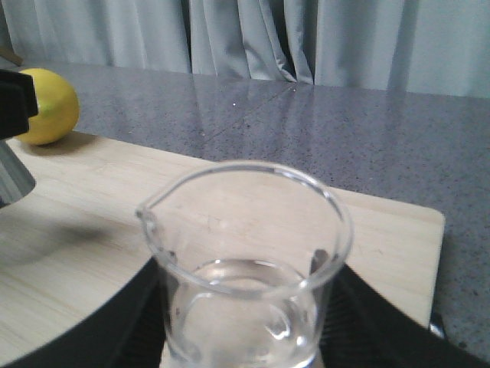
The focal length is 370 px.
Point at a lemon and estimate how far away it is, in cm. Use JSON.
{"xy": [58, 107], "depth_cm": 30.7}
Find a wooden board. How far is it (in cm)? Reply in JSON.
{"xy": [72, 243], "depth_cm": 21.5}
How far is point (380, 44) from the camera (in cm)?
52.5
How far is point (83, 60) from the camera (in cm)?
77.4
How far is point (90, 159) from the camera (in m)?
0.307
